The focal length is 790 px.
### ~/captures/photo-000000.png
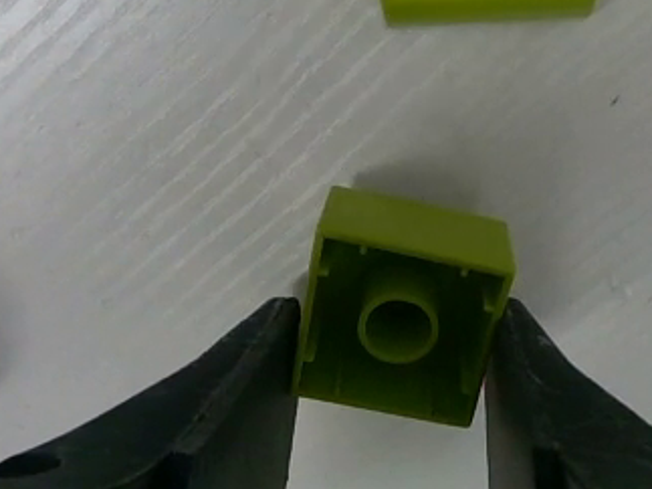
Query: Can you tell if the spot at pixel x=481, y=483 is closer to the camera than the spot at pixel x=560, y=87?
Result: nope
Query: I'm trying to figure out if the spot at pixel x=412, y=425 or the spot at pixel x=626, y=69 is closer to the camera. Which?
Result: the spot at pixel x=626, y=69
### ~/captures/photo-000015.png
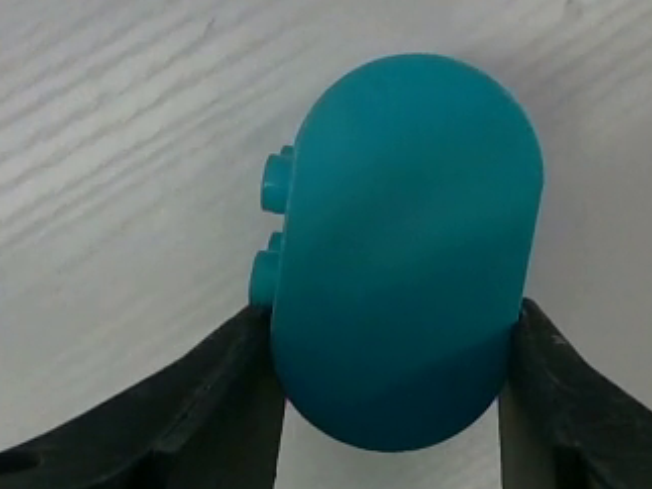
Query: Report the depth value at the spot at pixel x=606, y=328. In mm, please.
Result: 161 mm
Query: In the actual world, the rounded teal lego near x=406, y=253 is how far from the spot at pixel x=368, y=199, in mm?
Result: 10 mm
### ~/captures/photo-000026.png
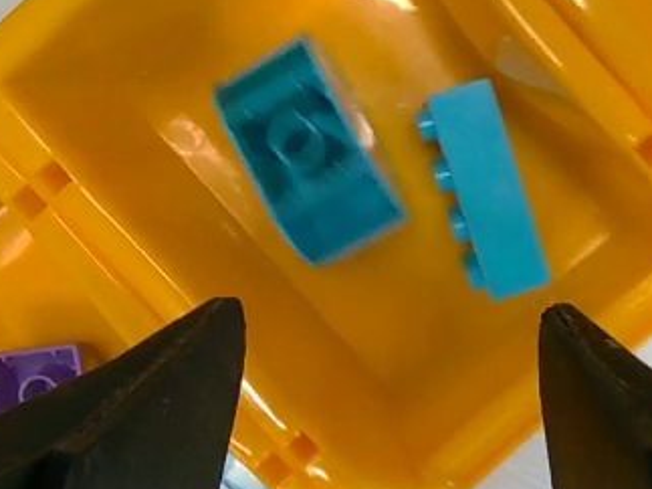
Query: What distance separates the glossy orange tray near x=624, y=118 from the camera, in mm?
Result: 178 mm
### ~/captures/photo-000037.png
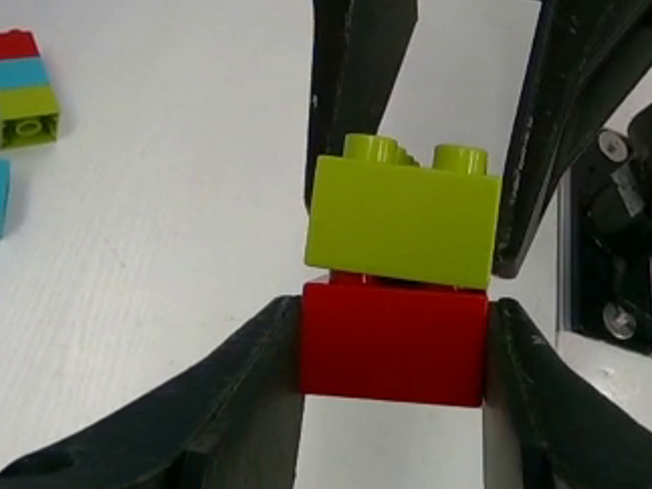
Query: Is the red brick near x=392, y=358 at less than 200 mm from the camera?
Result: yep
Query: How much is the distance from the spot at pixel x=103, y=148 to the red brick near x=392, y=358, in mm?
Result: 390 mm
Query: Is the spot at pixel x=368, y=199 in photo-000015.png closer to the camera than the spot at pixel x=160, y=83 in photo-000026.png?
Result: yep
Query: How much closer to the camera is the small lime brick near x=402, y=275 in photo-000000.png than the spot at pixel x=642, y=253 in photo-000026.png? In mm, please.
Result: 90 mm
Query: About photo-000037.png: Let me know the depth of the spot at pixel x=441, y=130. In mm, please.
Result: 590 mm
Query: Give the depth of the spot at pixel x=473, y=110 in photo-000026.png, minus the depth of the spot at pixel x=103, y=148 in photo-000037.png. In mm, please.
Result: -263 mm
